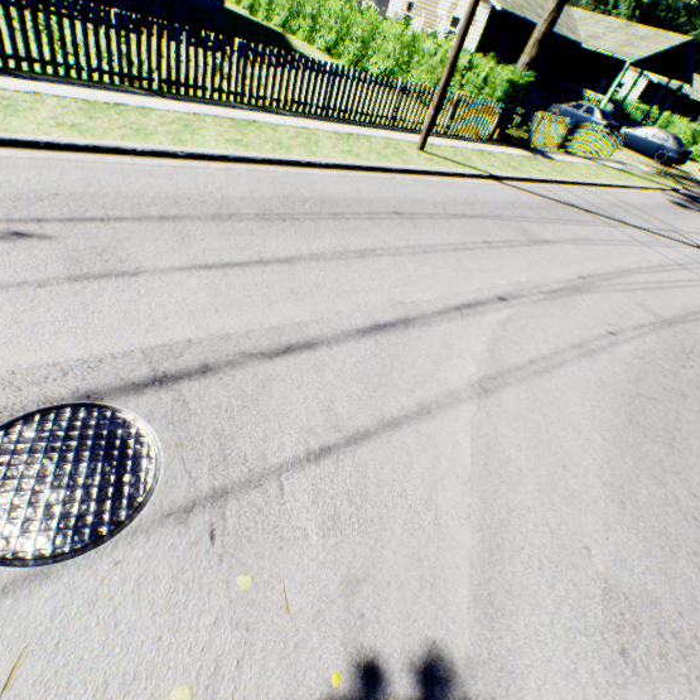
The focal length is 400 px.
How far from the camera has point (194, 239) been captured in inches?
197

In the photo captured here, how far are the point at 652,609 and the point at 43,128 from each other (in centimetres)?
900

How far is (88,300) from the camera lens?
12.2 feet

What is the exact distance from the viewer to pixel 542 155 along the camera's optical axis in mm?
16272

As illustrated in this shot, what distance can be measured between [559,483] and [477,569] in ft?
4.36

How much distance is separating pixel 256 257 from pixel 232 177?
2.54 meters

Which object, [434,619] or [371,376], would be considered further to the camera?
[371,376]

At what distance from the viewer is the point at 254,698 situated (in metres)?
2.00

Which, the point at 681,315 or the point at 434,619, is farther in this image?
the point at 681,315

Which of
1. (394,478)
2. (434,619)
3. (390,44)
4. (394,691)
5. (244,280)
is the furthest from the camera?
(390,44)

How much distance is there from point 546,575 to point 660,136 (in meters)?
32.9

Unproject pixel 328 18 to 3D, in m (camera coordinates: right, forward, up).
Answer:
(-1.26, 23.09, 18.73)

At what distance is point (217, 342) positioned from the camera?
3782 mm

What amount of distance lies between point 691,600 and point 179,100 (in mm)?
11173

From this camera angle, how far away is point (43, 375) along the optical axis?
300cm

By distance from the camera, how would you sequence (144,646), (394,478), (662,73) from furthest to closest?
(662,73)
(394,478)
(144,646)

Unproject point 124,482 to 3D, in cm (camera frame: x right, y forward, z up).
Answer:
(-149, 259, -87)

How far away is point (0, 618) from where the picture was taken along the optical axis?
1932mm

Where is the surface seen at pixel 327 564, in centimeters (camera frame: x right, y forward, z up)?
(-15, 258, -138)

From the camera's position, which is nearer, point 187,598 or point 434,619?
point 187,598

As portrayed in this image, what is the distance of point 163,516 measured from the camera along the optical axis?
2506 millimetres

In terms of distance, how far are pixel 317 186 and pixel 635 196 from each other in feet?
47.2

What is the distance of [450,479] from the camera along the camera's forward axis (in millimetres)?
3356
